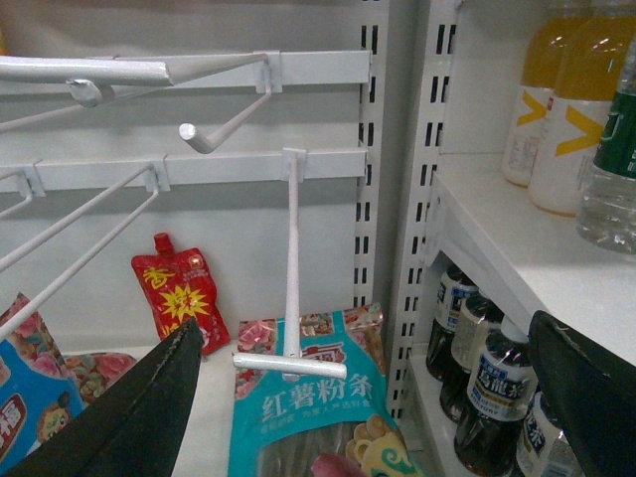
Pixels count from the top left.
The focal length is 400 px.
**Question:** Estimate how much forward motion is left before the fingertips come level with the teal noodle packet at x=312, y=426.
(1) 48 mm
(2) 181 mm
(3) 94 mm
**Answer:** 2

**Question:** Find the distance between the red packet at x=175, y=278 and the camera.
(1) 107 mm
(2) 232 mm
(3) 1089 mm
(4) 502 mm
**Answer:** 4

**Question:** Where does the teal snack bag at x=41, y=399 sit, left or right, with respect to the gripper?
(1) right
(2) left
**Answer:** 2

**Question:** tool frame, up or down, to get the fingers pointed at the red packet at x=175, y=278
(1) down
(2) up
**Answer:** 1

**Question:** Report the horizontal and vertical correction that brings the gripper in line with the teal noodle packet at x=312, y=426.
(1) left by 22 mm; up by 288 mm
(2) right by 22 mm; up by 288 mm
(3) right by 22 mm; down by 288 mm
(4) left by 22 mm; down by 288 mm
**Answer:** 4

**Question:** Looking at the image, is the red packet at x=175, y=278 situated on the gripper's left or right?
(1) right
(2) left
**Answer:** 2

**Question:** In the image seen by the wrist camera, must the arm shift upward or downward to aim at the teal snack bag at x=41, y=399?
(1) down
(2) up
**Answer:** 1

